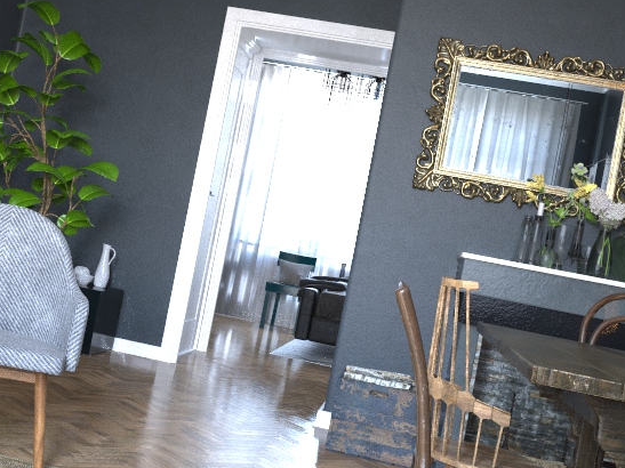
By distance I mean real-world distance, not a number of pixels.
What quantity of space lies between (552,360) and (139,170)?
4673 mm

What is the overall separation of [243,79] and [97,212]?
1.50 meters

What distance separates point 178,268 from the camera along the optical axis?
6.33 metres

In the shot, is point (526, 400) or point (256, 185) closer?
point (526, 400)

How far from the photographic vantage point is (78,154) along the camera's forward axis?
6461mm

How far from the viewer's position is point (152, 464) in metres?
3.59

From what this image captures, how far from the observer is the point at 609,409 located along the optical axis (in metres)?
1.96

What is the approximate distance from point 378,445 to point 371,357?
0.68 metres

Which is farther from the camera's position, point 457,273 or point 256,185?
point 256,185

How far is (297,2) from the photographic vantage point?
6.35 meters

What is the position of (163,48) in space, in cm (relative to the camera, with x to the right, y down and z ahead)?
(-95, -119, 643)

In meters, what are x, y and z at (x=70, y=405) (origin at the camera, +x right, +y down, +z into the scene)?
(-1.04, 0.74, 4.32)

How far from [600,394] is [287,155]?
9.19m

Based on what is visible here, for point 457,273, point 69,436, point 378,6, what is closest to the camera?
point 69,436

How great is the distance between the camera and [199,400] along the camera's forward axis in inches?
203

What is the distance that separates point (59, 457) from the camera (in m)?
3.41

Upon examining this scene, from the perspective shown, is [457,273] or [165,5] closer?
[457,273]

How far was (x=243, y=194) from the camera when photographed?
10966 mm

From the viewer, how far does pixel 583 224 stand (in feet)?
16.2

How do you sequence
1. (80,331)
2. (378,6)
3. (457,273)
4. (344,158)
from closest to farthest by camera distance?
(80,331), (457,273), (378,6), (344,158)

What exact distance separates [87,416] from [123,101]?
2.79m

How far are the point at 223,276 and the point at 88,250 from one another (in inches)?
181

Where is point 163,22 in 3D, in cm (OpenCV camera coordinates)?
(-96, -136, 644)
